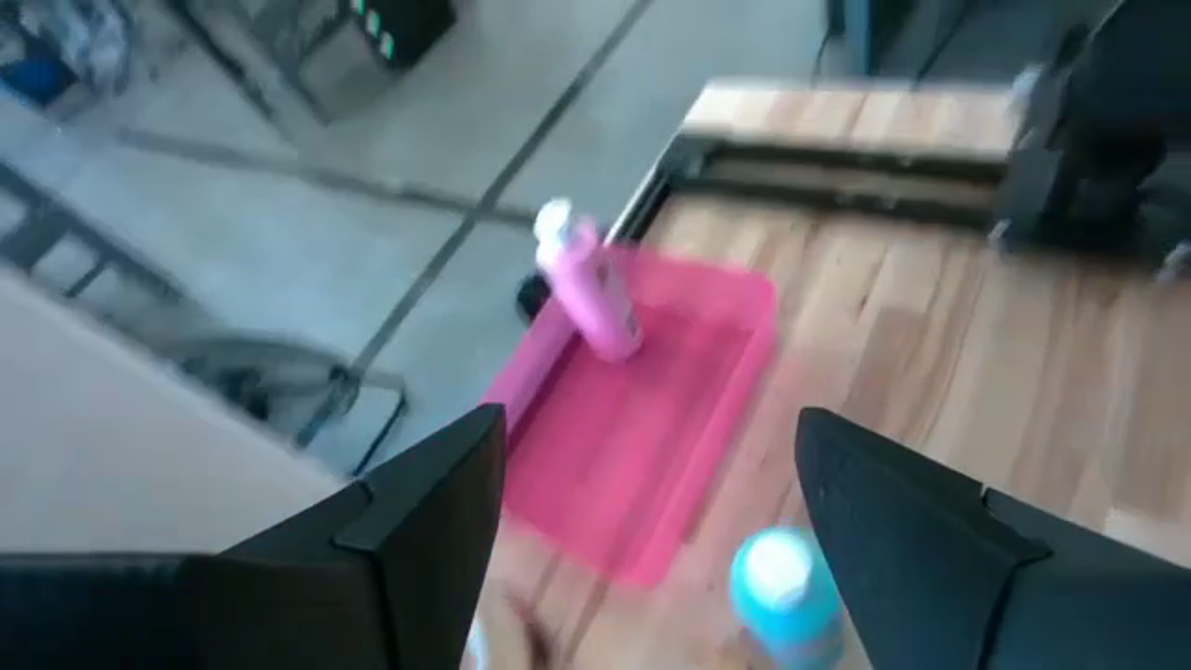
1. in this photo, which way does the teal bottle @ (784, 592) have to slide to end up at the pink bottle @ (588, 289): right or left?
left
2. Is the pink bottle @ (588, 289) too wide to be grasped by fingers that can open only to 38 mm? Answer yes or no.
yes
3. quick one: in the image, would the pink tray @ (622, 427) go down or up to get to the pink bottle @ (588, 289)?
up
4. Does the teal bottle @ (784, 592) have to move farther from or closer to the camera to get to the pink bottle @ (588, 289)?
farther
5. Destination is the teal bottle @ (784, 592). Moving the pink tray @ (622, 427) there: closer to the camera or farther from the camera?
closer
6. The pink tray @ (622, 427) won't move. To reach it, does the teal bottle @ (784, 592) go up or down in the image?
up
